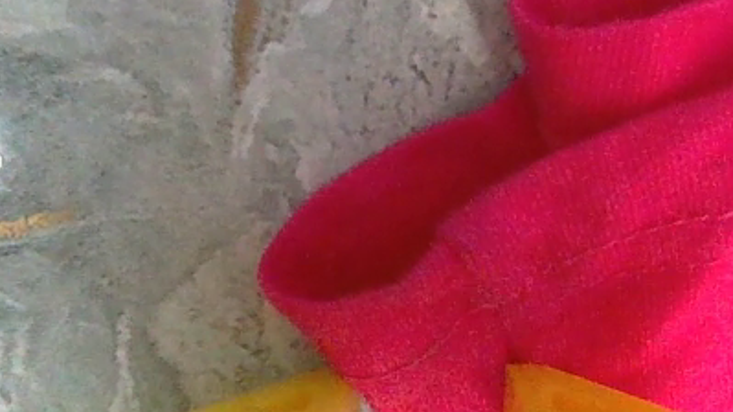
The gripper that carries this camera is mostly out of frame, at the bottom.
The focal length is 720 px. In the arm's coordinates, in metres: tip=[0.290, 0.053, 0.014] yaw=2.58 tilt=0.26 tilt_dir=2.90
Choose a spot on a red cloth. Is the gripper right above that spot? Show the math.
Red cloth: pixel (724, 206)
Spot straight below the gripper: (430, 405)
Gap right in the image ~ 0.030 m
Gap up in the image ~ 0.031 m
Image right, in the arm's axes = (cos(yaw), sin(yaw)) = (cos(2.58), sin(2.58)) = (-0.846, 0.533)
Image up, in the arm's axes = (-sin(yaw), cos(yaw)) = (-0.533, -0.846)
Move = gap right * image right + gap up * image up = 0.030 * (-0.846, 0.533) + 0.031 * (-0.533, -0.846) = (-0.042, -0.010) m
New position = tip + move = (0.290, 0.053) + (-0.042, -0.010) = (0.248, 0.043) m
Distance to move = sqrt((-0.042)**2 + (-0.010)**2) = 0.043 m
Lined up (within 0.02 m)? 0.043 >= 0.02, so no
